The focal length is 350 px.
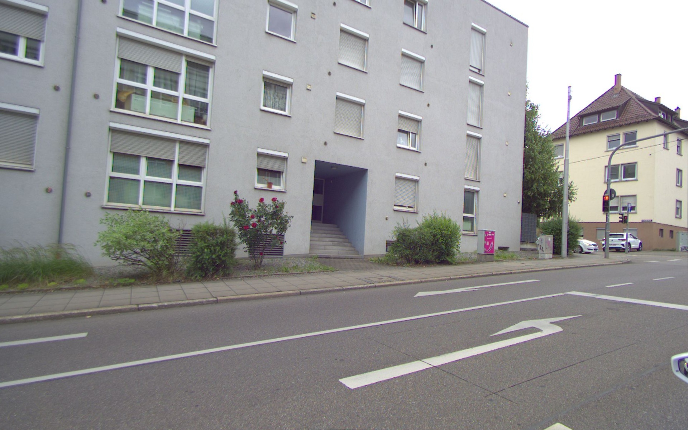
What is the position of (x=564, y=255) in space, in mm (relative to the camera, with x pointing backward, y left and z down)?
(-17140, -10586, 1769)

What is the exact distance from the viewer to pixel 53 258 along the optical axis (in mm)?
8449

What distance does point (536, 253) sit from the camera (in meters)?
16.9

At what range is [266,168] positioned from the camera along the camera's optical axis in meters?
14.7

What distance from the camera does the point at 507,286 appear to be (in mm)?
8862

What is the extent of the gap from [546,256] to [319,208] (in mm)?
11233

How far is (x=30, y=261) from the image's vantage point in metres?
7.99

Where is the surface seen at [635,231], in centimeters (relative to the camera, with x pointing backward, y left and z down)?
(-3170, -2595, 118)

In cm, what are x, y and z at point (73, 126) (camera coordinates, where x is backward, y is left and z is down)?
(-991, 768, -245)

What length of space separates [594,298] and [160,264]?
1003 cm

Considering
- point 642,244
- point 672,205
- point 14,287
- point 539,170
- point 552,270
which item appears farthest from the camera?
point 672,205

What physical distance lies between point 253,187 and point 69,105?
5.52m

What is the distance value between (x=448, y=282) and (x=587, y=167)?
112ft

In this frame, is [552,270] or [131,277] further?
[552,270]

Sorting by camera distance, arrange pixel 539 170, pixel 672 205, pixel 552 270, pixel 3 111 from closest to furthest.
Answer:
1. pixel 3 111
2. pixel 552 270
3. pixel 539 170
4. pixel 672 205

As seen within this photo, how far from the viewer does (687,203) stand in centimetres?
3567

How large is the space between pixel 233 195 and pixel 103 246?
3.88m

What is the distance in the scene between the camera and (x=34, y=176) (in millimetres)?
9481

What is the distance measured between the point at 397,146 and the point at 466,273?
6.86 metres

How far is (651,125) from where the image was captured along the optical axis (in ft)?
103

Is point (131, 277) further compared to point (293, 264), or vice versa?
point (293, 264)

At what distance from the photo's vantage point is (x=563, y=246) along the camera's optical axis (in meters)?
18.8

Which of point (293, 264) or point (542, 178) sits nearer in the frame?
point (293, 264)
